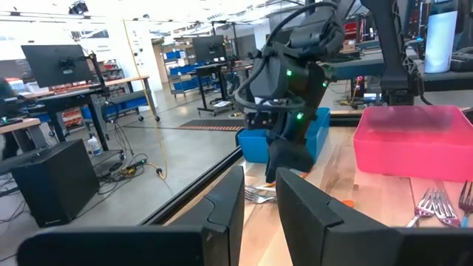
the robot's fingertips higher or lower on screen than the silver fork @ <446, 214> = Higher
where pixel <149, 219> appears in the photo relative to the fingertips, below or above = Below
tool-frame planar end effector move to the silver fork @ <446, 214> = Right 0.274m and down 0.158m
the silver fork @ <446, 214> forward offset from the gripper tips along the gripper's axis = 0.173m
